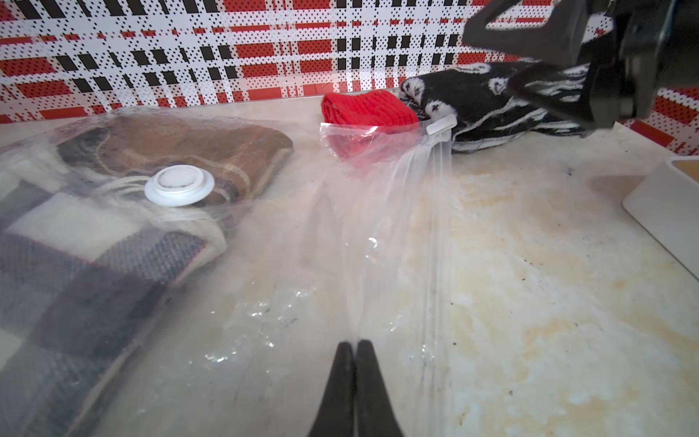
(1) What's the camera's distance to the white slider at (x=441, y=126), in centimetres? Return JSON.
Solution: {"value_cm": 34.5}
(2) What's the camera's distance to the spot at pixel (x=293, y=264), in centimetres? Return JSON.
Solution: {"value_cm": 23.7}
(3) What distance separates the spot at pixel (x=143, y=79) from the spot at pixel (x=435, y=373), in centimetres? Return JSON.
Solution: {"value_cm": 63.1}
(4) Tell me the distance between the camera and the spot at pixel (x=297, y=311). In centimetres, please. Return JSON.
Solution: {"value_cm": 20.9}
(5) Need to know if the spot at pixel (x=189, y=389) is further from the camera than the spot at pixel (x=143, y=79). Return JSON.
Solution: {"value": false}
